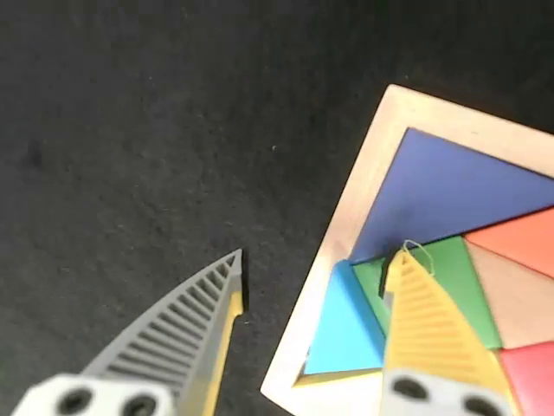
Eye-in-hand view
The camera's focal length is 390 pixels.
The range from the camera to the light-blue triangle near (346, 325) is 15.4 centimeters.
The photo places the point at (260, 21) at a depth of 15.9 centimeters.
The camera is separated from the point at (79, 30) by 20.1 centimeters.
The scene depth at the point at (201, 54) is 17.3 centimeters.
Measured from the camera, the point at (248, 318) is 17.8 centimeters away.
Of the point at (26, 42) and the point at (392, 139), the shallower in depth is the point at (392, 139).
Measured point to point, the light-blue triangle near (346, 325) and the point at (79, 30) are 19.3 centimeters apart.
